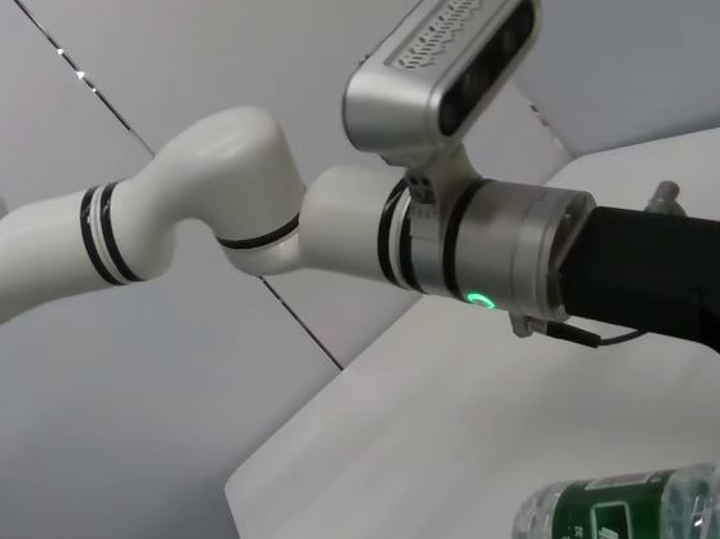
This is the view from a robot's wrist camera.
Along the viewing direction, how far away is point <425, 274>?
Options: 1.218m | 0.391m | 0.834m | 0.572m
0.391m
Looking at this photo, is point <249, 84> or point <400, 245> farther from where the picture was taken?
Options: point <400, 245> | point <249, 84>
point <249, 84>
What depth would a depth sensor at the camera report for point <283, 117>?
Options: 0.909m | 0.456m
0.909m
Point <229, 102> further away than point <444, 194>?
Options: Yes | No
Yes
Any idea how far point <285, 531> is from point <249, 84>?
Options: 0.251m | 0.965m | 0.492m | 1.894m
0.492m
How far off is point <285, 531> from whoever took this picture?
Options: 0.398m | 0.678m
0.678m
